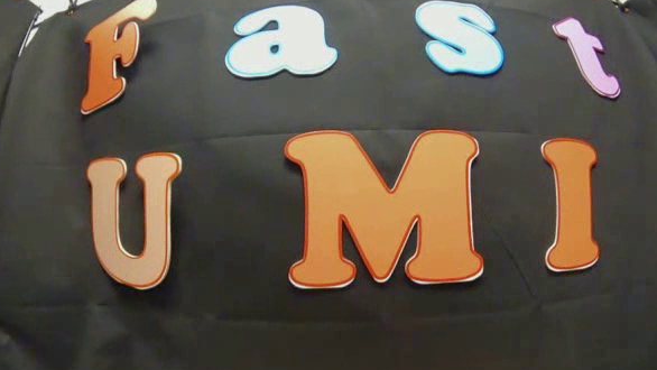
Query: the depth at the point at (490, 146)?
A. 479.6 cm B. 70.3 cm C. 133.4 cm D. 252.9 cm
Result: B.
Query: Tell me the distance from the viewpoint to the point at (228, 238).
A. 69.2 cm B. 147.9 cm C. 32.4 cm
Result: A.
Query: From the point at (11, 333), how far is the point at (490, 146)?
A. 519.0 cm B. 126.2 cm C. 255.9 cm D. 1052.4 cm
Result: B.
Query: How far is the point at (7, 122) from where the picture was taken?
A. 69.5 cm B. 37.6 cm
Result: A.
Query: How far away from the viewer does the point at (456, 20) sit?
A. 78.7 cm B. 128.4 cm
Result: A.
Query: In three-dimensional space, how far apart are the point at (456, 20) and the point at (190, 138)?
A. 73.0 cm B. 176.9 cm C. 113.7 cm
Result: A.
